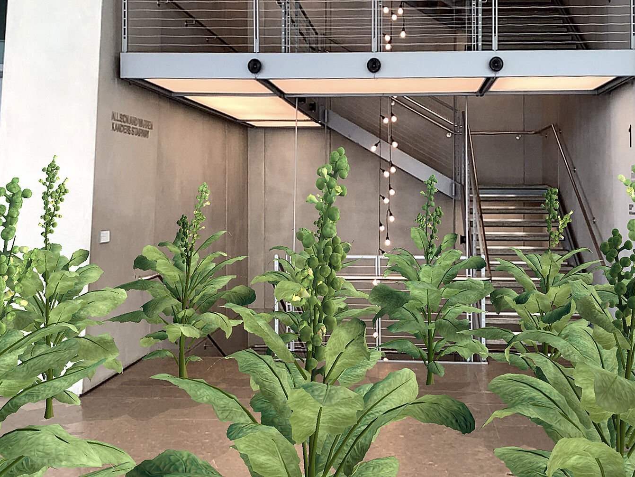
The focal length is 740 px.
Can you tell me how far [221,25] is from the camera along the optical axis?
1018 centimetres

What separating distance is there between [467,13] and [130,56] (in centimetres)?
707

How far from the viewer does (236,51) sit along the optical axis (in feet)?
34.6

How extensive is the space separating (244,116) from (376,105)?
8.04ft

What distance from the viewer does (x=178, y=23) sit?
8420 mm

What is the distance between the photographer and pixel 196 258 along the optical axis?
571cm

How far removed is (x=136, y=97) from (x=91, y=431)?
3.52m

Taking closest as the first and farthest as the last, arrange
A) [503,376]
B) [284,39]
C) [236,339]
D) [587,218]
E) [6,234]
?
[6,234] < [503,376] < [284,39] < [587,218] < [236,339]

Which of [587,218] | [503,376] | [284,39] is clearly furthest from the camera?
[587,218]

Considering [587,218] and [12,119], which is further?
[587,218]

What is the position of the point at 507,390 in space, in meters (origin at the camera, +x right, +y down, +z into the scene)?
(0.62, 0.50, 2.48)

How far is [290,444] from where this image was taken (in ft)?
7.21

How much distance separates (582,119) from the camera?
9.57m

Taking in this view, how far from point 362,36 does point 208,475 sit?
9656 mm

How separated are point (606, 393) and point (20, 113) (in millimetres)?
5176

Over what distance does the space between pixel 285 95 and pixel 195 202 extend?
7.10 feet

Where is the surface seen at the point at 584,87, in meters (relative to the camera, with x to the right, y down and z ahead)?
(2.71, -1.54, 7.76)

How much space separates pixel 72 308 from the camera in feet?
13.6

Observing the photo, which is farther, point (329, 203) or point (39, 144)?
point (39, 144)

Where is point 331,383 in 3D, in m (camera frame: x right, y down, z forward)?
(0.04, 0.45, 2.30)

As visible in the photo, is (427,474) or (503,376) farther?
(427,474)

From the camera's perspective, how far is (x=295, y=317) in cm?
329

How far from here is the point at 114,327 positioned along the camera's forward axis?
21.3 ft
